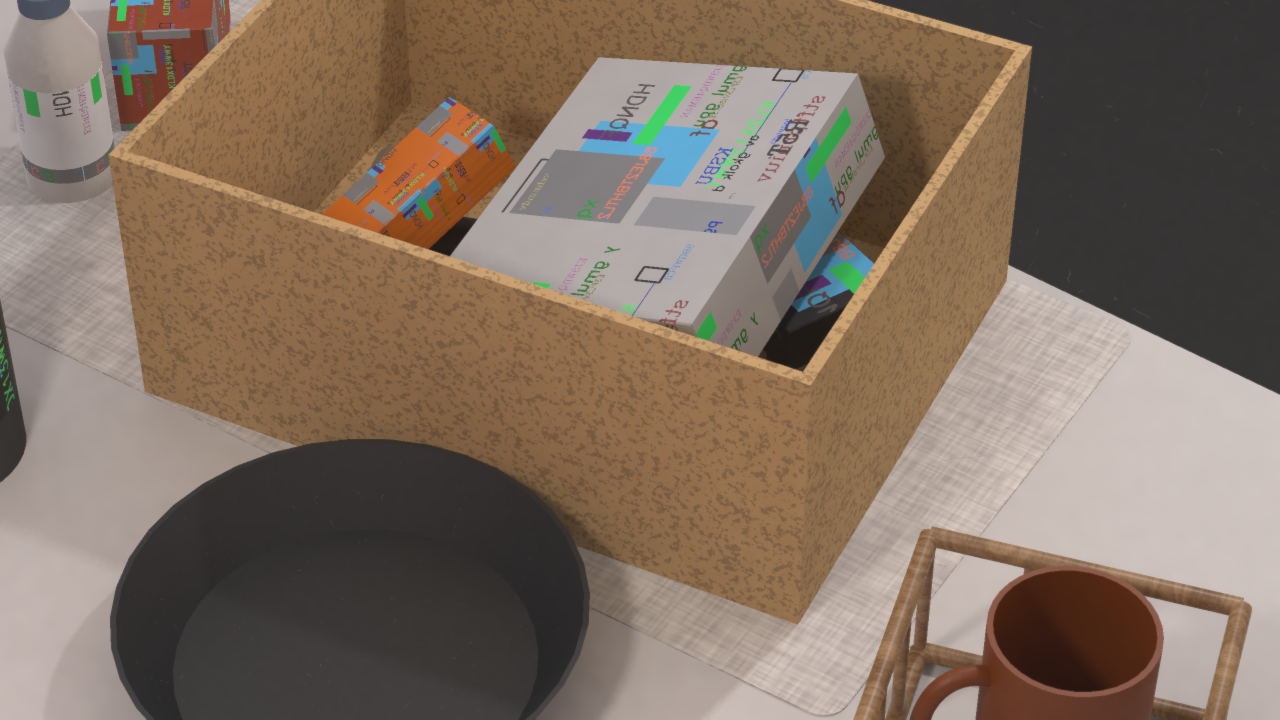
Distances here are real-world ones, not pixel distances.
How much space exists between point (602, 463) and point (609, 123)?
0.217m

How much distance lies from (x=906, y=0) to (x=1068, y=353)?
1706 millimetres

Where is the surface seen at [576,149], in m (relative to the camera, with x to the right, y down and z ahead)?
(-0.035, -0.116, 1.654)

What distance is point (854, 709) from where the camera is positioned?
151.6cm

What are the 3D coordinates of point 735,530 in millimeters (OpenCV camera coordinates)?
(49, 87, 1532)

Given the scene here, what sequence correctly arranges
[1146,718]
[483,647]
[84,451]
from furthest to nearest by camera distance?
1. [84,451]
2. [483,647]
3. [1146,718]

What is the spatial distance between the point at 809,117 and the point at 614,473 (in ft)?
0.733

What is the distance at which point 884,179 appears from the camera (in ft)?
5.703

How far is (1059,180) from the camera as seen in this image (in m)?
3.134

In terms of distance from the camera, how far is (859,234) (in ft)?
5.821

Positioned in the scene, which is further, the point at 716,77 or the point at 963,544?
the point at 716,77

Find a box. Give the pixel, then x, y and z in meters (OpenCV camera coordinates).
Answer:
(685, 193), at (0.024, -0.088, 1.592)

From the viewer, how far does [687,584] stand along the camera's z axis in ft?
5.173

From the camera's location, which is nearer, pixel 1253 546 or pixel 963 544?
pixel 963 544

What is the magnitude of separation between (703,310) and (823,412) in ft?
0.283

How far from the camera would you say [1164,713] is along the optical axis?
1503 millimetres

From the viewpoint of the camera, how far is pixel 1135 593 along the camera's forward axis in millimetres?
1423

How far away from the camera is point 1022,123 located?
5.489 ft
